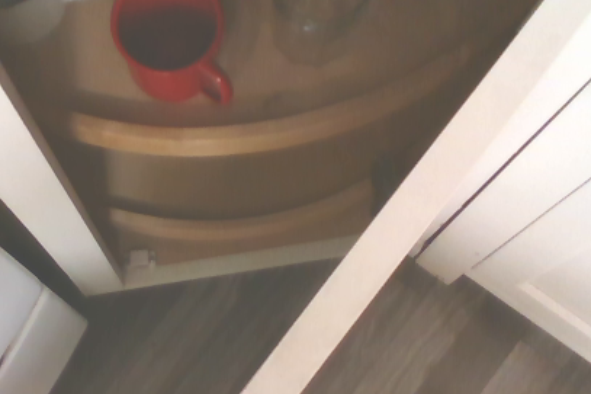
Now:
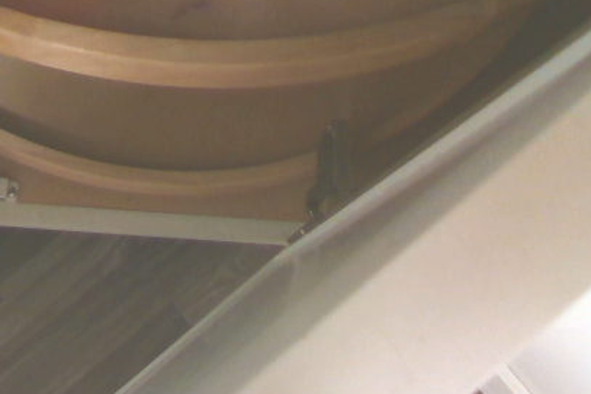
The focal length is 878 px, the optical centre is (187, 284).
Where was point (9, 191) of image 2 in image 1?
[149, 258]
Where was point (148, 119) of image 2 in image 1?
[241, 182]
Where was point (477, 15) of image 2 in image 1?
[456, 59]
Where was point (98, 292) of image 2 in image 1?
[226, 323]
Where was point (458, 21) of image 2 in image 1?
[444, 66]
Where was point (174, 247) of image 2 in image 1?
[276, 276]
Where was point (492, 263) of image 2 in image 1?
[451, 161]
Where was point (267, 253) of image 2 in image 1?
hidden
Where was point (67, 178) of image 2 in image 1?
[191, 238]
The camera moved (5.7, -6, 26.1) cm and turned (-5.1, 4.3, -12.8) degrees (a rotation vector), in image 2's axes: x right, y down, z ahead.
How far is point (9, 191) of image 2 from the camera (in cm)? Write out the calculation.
Same point in image 1: (149, 258)
Lens distortion: small
With the camera's turn undone = (149, 258) rotated by (5.1, -4.3, 12.8) degrees = (98, 164)
Parallax in x = 98 - 9 = 89 px
Pixels from centre = 98 - 187 = -89 px
Depth = (focal length * move right - pixels from centre * move ahead) / parallax = (878 * 5.7 - (-89) * 26.1) / 89 = (5004.6 - (-2322.9)) / 89 = 7327.5 / 89 = 82.3 cm
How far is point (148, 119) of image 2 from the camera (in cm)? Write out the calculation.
Same point in image 1: (241, 182)
Lens distortion: small
With the camera's turn undone = (241, 182) rotated by (5.1, -4.3, 12.8) degrees = (206, 110)
Parallax in x = 206 - 148 = 58 px
Pixels from centre = 206 - 187 = 19 px
Depth = (focal length * move right - pixels from centre * move ahead) / parallax = (878 * 5.7 - 19 * 26.1) / 58 = (5004.6 - 495.9) / 58 = 4508.7 / 58 = 77.7 cm
